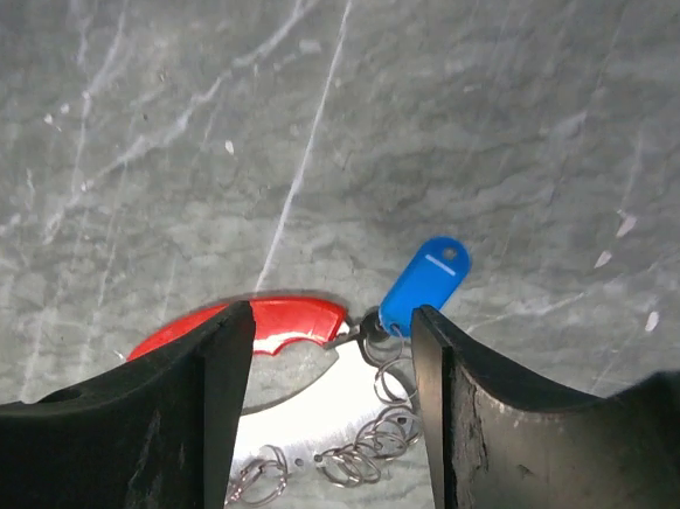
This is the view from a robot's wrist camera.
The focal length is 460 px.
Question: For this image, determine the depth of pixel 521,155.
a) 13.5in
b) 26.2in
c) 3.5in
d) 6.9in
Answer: d

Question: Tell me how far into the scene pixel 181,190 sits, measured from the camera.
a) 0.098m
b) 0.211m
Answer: b

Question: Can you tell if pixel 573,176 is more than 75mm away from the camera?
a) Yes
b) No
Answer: a

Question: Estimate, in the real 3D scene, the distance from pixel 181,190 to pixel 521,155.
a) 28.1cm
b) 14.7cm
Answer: b

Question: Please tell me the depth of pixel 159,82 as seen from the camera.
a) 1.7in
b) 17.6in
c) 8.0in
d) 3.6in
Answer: c

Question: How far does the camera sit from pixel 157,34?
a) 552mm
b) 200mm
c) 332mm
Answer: b

